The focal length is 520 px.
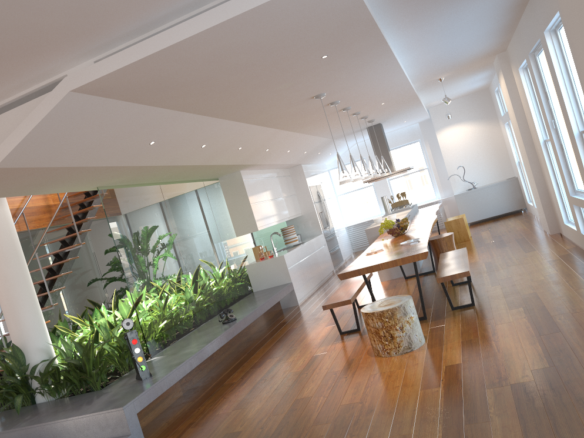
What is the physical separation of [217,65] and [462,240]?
6.89 meters

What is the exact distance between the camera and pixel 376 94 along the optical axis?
6664 mm

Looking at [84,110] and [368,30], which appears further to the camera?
[368,30]

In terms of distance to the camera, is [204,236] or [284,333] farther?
[204,236]

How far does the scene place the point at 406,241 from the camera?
5.74 m

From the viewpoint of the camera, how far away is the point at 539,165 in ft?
24.4

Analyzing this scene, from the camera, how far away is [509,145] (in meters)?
10.6

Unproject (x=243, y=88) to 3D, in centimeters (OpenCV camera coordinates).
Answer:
(-41, -110, 439)

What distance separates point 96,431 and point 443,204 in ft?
31.8

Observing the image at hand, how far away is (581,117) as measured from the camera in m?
4.85

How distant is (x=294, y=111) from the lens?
6.08 metres

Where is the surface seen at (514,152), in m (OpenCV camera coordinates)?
(4.40, -1.31, 10.30)

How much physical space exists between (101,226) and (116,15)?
22.5 feet

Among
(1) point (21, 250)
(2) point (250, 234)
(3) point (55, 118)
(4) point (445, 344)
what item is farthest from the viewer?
(2) point (250, 234)

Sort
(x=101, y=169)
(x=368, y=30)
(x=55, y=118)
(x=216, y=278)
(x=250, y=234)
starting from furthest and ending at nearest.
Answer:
(x=250, y=234) → (x=216, y=278) → (x=101, y=169) → (x=368, y=30) → (x=55, y=118)

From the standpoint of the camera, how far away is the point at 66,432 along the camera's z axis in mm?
4153

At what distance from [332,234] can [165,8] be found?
330 inches

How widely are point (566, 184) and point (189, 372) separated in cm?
470

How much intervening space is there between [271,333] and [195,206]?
6.83ft

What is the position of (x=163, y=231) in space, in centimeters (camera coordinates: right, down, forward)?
(-158, 15, 641)

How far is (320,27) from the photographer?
3.45 meters

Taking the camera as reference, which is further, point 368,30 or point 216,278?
point 216,278

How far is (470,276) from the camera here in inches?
242
